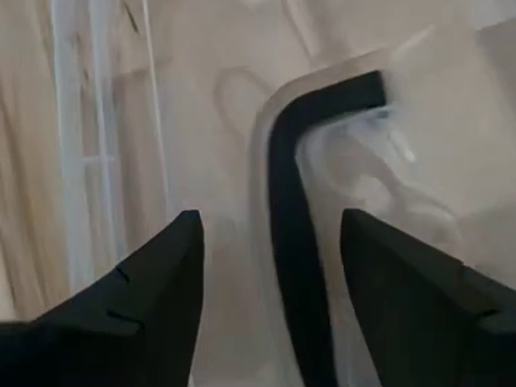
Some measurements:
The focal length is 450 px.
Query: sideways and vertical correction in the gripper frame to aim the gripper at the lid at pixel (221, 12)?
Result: 0.015m left, then 0.049m up
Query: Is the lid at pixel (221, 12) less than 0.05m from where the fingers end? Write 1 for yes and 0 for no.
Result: 0
